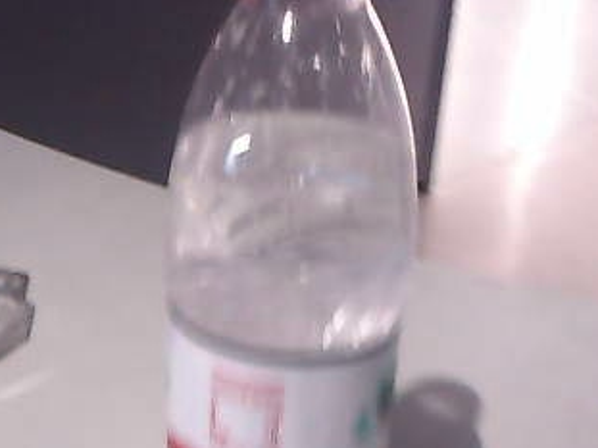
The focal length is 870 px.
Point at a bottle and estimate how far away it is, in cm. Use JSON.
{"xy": [293, 168], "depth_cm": 19.4}
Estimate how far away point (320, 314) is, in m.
0.204
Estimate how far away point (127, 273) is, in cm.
51.3
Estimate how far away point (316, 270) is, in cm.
20.1
